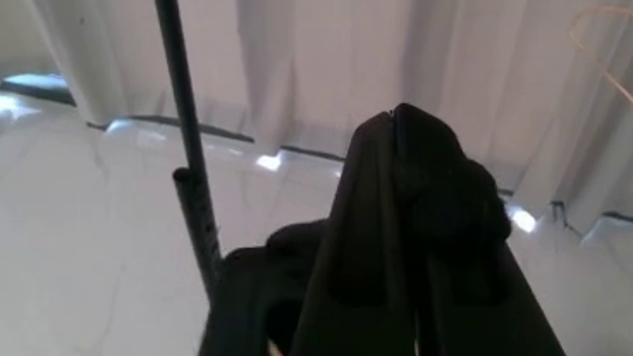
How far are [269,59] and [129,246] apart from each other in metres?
0.627

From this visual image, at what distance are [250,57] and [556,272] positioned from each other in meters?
1.013

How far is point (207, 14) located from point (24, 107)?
786 millimetres

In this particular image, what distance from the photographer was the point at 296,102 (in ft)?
5.435

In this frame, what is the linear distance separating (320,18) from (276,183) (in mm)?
529

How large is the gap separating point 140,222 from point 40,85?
26.28 inches

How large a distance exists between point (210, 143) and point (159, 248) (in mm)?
394

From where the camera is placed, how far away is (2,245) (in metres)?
1.520

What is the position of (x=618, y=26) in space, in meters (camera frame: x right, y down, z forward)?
(0.657, -0.328, 1.149)

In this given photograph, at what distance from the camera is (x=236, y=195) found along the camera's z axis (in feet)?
5.440

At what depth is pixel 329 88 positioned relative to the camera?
1576 mm

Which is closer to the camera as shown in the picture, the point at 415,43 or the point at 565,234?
the point at 415,43

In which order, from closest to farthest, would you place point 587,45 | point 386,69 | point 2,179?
point 587,45 → point 386,69 → point 2,179

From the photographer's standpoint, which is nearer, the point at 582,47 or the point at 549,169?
the point at 582,47

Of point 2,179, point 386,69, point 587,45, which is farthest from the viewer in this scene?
point 2,179

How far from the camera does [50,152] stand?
1.722 meters

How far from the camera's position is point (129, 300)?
142.3 centimetres

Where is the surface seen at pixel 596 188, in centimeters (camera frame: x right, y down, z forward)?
(74.3, 2.9, 143.2)

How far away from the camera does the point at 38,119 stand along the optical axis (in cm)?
180.8

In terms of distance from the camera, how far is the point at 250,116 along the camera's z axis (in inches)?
65.01

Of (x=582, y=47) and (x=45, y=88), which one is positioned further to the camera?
(x=45, y=88)

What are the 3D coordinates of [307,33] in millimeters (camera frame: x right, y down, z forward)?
(-22, -378, 1442)

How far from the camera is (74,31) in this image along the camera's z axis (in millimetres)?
1544
